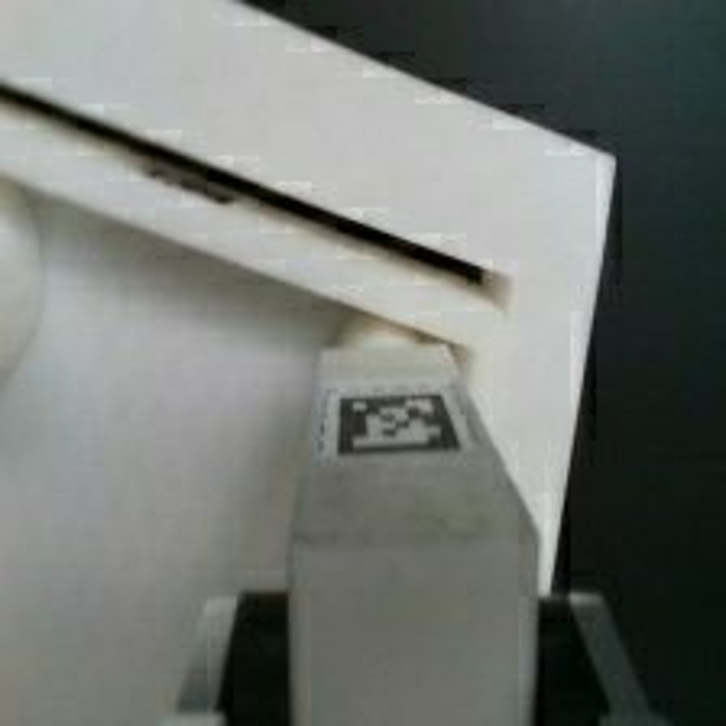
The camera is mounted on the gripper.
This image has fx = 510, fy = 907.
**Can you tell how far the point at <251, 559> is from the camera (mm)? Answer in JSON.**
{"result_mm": 159}

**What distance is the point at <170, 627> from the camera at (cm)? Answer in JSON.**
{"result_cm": 16.1}

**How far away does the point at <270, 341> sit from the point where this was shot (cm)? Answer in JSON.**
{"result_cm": 15.2}

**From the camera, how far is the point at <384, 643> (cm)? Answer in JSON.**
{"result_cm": 6.4}

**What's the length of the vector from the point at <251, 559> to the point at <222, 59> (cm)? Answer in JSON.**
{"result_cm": 8.5}

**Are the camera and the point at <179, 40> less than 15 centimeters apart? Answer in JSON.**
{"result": true}

